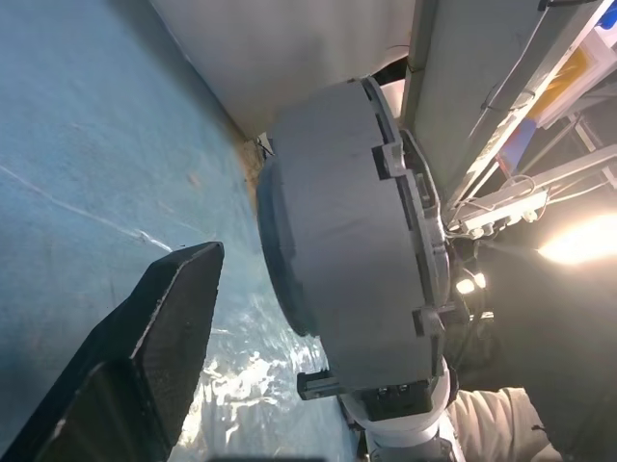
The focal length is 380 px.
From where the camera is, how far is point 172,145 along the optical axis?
1.288 ft

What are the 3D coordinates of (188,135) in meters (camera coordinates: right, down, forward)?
(-0.151, -0.118, 0.464)

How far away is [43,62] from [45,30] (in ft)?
0.127

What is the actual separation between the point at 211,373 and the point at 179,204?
0.155 m

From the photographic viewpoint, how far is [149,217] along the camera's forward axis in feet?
0.888

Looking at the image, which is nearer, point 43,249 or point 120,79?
point 43,249

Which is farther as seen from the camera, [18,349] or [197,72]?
[197,72]

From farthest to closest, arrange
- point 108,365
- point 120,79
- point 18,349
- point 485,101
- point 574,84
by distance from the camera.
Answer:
point 574,84 → point 485,101 → point 120,79 → point 18,349 → point 108,365

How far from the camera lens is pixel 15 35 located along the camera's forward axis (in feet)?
0.710

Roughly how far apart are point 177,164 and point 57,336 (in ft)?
0.856

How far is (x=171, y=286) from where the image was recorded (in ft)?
0.234

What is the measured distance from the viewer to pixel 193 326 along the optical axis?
0.082 metres

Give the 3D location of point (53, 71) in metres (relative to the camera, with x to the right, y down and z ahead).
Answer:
(-0.164, -0.101, 0.237)

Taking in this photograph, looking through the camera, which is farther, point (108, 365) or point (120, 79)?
point (120, 79)

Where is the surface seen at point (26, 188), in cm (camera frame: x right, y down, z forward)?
(-12.9, -2.0, 17.0)

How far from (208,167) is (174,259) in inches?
16.55

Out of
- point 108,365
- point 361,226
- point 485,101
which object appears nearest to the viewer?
point 108,365

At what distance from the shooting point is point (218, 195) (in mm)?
469

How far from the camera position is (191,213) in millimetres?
357

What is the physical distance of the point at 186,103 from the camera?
0.517 meters

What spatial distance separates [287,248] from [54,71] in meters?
0.241

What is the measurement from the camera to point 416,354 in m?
0.100

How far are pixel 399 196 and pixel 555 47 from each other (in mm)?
449
